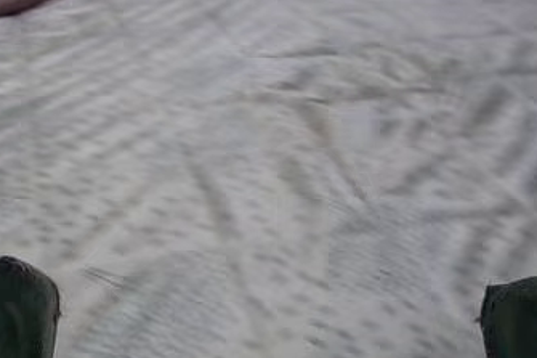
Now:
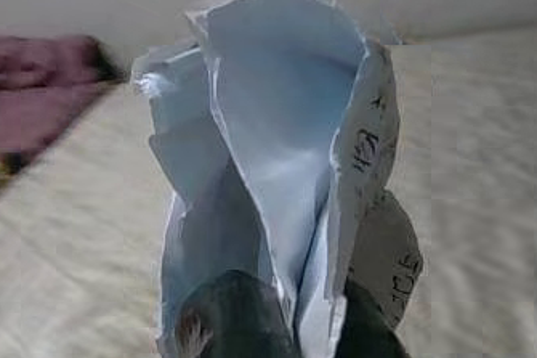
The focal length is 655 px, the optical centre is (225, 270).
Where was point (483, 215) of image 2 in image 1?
out of view
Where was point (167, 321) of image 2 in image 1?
moved
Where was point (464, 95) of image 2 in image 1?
out of view
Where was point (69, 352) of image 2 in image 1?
[296, 73]
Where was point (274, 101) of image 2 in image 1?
out of view
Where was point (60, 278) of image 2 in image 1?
[291, 16]
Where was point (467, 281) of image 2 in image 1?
out of view
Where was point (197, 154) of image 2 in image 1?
moved
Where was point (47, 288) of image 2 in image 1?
[276, 19]
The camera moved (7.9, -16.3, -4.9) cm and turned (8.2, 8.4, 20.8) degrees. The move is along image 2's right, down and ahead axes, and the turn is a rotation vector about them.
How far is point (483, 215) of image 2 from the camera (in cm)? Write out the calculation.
Same point in image 1: out of view, so can't triangulate
Depth by eye ≈ 68.4 cm
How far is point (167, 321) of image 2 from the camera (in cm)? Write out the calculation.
Same point in image 1: it moved, so can't triangulate
Depth by eye ≈ 11.5 cm
